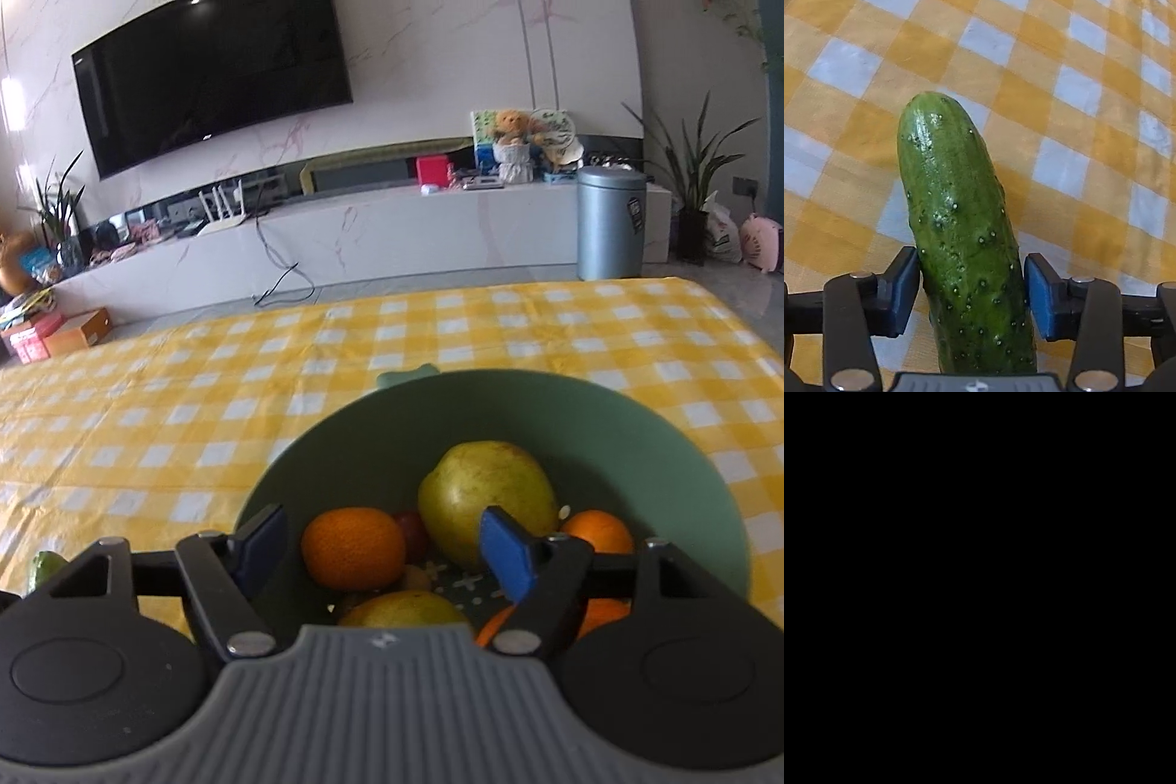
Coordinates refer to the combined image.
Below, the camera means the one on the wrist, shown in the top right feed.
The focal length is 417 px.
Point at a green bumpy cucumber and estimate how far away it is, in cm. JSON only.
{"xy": [960, 217], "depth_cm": 13.7}
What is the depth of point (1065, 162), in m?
0.226
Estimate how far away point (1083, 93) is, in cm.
25.2
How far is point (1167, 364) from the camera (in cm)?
6.1
